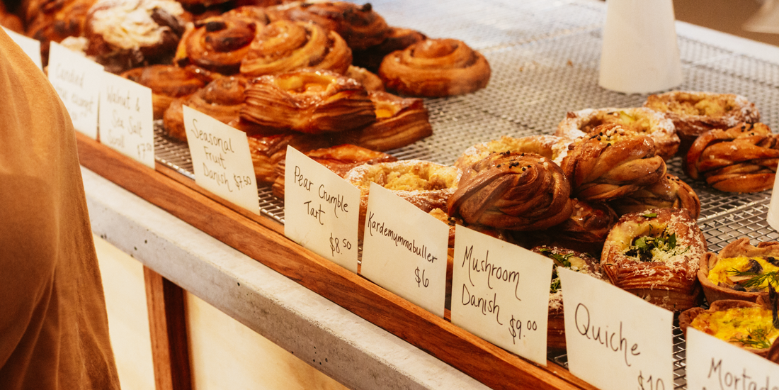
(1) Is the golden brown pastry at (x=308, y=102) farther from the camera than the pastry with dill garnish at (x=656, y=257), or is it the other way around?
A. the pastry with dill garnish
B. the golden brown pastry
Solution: B
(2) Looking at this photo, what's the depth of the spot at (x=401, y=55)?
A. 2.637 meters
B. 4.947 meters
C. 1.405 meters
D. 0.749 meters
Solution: C
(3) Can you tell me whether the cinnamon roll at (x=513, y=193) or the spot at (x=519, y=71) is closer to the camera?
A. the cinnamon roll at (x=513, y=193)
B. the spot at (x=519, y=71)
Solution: A
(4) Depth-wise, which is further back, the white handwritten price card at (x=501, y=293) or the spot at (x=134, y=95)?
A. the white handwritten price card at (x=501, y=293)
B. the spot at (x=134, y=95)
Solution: B
